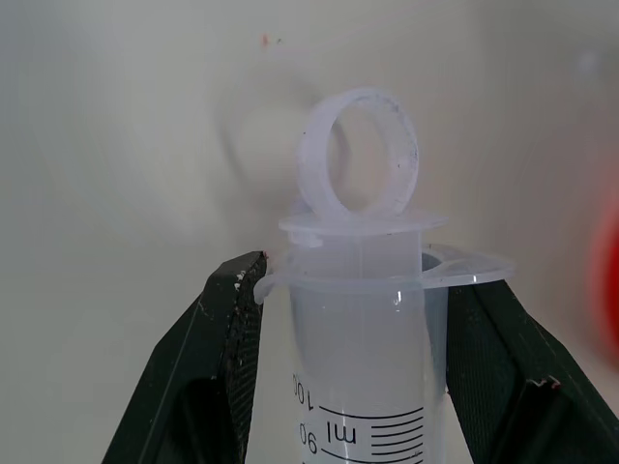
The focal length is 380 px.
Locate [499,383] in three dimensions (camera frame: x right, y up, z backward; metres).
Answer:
(0.032, -0.026, -0.064)

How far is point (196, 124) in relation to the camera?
0.108 metres

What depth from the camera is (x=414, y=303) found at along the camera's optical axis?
2.98 inches

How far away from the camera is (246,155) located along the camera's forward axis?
10.9 centimetres

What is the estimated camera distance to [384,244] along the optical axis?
0.075 meters

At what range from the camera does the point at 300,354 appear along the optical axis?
8.4cm

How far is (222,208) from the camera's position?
4.37 inches

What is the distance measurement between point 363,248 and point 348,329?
0.054 feet

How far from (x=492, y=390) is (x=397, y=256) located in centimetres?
2.9

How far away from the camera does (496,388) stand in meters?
0.065

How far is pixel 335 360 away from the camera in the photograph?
0.257 feet

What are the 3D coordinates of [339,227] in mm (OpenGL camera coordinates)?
(6, 1, -76)

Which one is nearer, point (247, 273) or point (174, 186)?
point (247, 273)

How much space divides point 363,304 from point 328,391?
0.070 feet

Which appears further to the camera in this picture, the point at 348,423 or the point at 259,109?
the point at 259,109

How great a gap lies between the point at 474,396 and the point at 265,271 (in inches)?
2.03

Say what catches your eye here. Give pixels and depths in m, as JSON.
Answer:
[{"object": "barrel", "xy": [359, 348], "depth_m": 0.076}]
